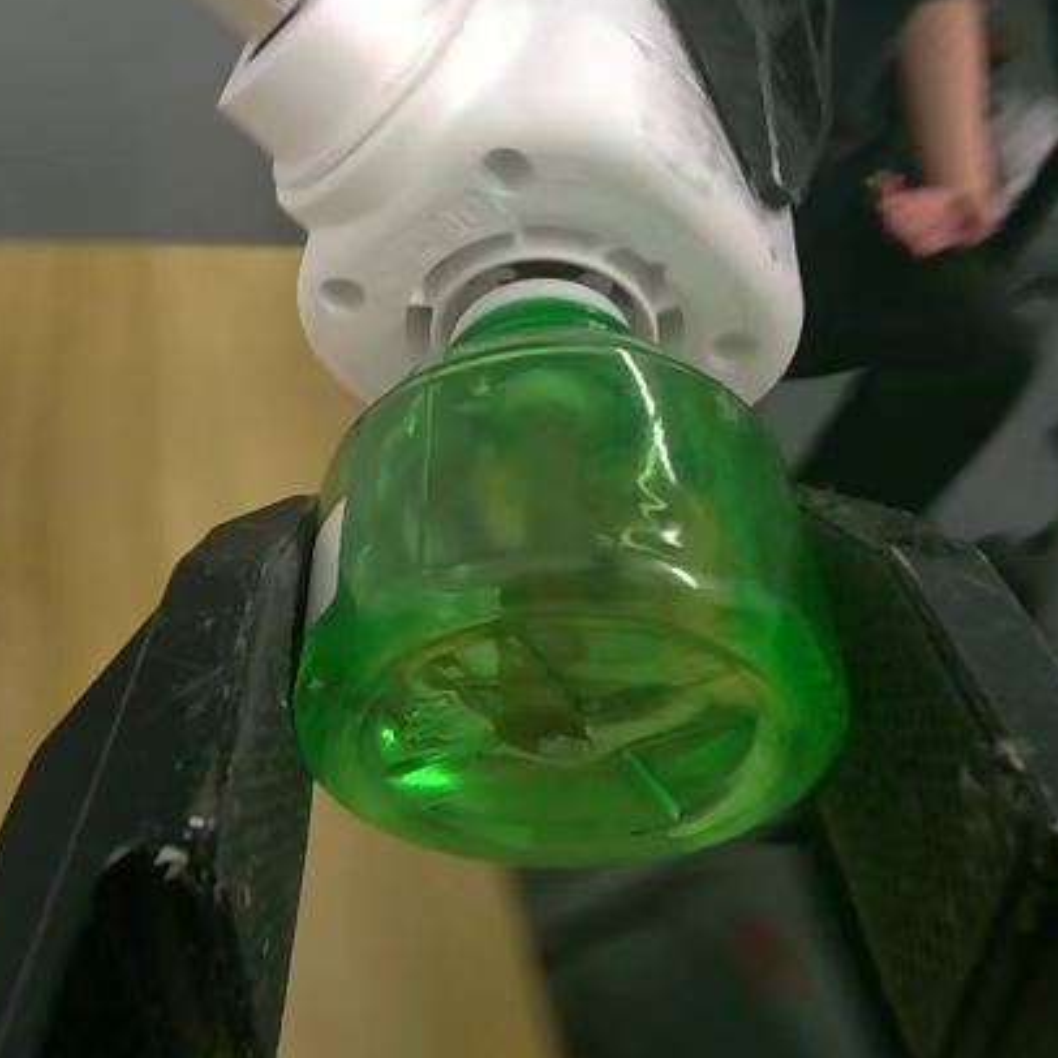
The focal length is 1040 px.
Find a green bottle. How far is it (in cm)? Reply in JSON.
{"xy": [571, 660], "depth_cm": 7.1}
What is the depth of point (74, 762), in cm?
6.3
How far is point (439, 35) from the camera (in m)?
0.099
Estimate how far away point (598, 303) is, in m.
0.086
